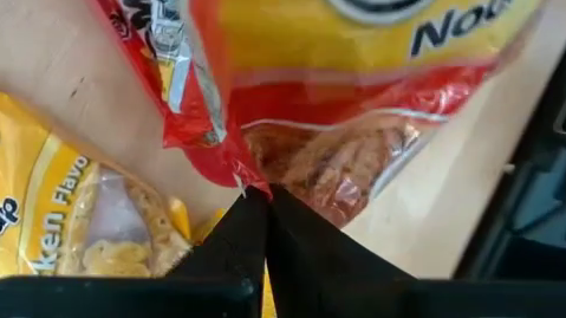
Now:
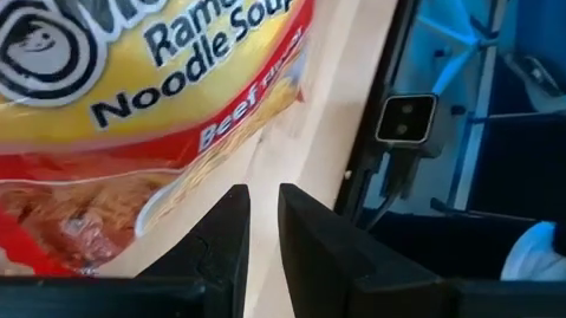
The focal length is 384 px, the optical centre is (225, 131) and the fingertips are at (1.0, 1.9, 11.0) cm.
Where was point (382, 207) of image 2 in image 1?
[554, 212]
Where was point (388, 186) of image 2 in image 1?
out of view
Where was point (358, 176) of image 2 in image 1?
[523, 173]
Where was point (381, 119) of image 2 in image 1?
out of view
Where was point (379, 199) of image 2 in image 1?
[551, 202]
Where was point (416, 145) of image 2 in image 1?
out of view
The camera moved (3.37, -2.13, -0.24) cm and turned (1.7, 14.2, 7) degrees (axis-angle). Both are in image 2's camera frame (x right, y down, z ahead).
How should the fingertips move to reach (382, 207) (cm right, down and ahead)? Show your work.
Match in image 1: (554, 212)
Lens distortion: too large to triangulate
Depth: about 30.9 cm
Right of the camera = (x - centre x) * depth / focal length = (382 - 225) * 30.9 / 384 = 12.6 cm
Down from the camera = (y - centre y) * depth / focal length = (207 - 131) * 30.9 / 384 = 6.1 cm
Offset = (right, down, depth) - fingertips = (12.6, 6.1, 30.9) - (1.0, 1.9, 11.0) = (11.6, 4.2, 19.9) cm
Between the fingers? no
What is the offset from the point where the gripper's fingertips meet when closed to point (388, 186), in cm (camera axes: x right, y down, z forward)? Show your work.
Match in image 1: out of view, so can't triangulate
Depth: about 30.9 cm
Right of the camera = (x - centre x) * depth / focal length = (388 - 225) * 30.9 / 384 = 13.1 cm
Down from the camera = (y - centre y) * depth / focal length = (186 - 131) * 30.9 / 384 = 4.4 cm
Offset = (right, down, depth) - fingertips = (13.1, 4.4, 30.9) - (1.0, 1.9, 11.0) = (12.1, 2.5, 19.9) cm
Between the fingers? no
